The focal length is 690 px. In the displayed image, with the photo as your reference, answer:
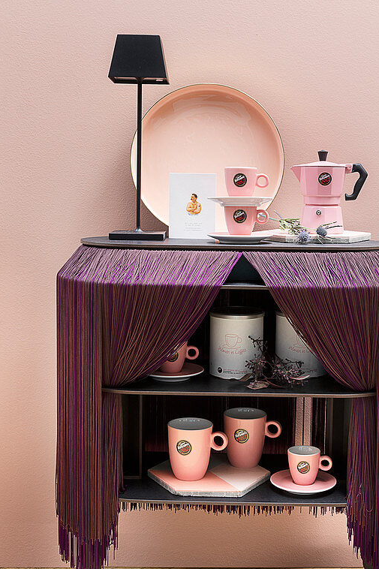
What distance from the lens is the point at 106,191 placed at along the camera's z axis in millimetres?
1947

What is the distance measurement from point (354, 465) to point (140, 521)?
76cm

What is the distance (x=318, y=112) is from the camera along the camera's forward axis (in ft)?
6.27

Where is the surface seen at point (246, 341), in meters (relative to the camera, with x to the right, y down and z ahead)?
(0.14, 0.14, 1.67)

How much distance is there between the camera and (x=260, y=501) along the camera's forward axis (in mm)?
1613

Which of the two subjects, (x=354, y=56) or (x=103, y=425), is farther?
(x=354, y=56)

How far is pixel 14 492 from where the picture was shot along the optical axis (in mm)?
2050

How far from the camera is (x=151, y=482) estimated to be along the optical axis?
172 cm

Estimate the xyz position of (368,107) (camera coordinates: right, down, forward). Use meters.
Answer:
(0.51, -0.50, 1.90)

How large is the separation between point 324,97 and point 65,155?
749 mm

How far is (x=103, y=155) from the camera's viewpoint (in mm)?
1935

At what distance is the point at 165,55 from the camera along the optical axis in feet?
6.25

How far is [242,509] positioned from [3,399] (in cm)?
78

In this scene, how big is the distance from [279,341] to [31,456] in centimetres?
85

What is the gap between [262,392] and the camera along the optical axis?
1557 mm

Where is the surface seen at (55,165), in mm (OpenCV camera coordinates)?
(-378, -337, 1942)

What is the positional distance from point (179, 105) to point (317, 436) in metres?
0.98

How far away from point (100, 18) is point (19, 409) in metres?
1.14

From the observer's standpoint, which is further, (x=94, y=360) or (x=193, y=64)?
(x=193, y=64)

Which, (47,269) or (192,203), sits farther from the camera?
(47,269)

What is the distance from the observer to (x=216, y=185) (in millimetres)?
1769
